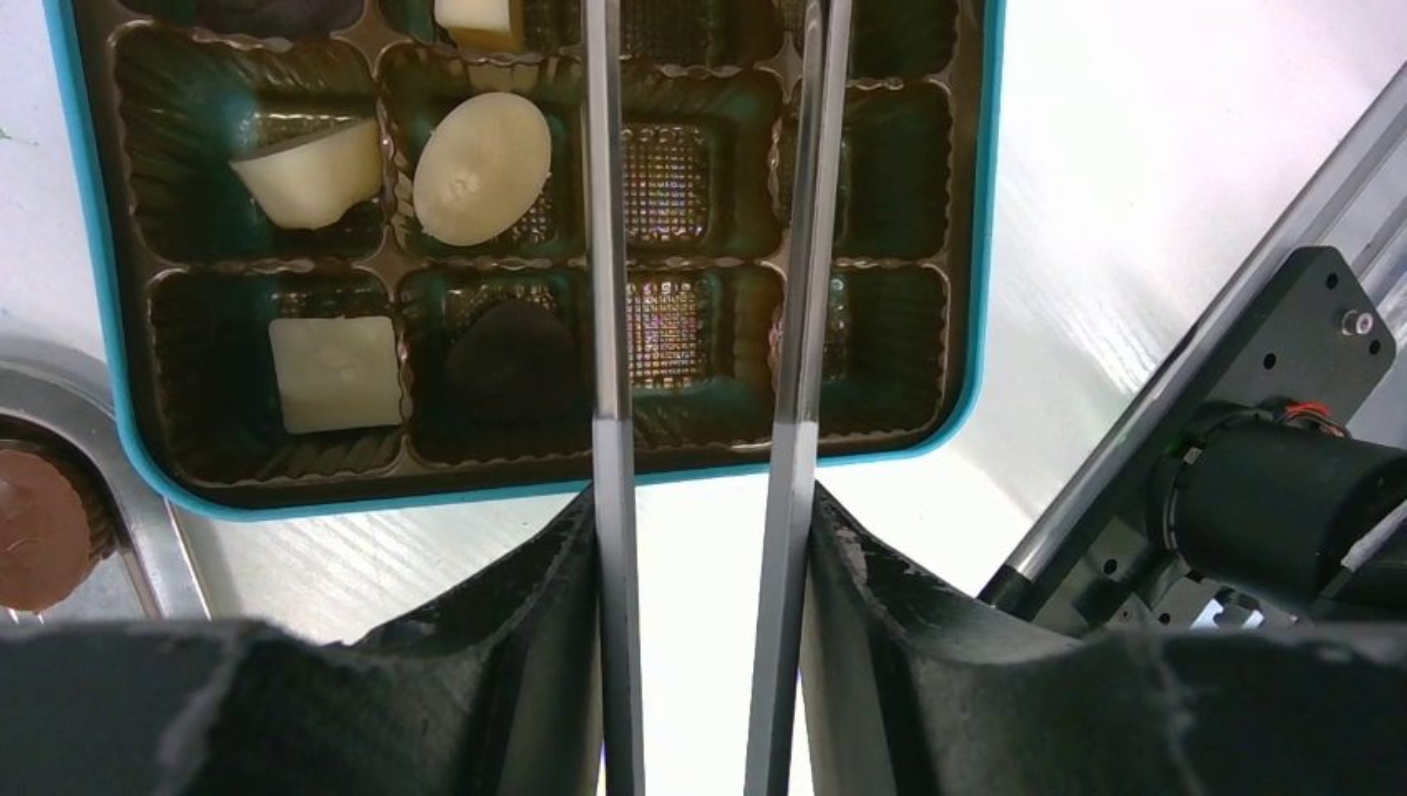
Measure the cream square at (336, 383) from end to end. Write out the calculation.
True span ≈ 2.6 cm
Edge pixels: (331, 319), (341, 428)
Span in the image = √((341 - 331)² + (428 - 319)²) = 109 px
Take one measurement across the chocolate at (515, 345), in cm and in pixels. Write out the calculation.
True span ≈ 3.1 cm
Edge pixels: (515, 299), (515, 420)
Span in the image = 420 - 299 = 121 px
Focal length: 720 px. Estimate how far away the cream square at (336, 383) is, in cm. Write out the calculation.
Depth = focal length · true span / span in the image = 720 · 2.6 / 109 = 17.2 cm
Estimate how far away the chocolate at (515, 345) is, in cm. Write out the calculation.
Depth = focal length · true span / span in the image = 720 · 3.1 / 121 = 18.4 cm
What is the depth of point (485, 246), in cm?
18.2
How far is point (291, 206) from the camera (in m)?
0.156
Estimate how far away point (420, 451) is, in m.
0.157
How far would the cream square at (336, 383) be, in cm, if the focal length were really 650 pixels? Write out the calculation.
Depth = focal length · true span / span in the image = 650 · 2.6 / 109 = 15.5 cm
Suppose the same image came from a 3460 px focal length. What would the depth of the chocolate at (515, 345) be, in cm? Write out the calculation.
Depth = focal length · true span / span in the image = 3460 · 3.1 / 121 = 88.6 cm
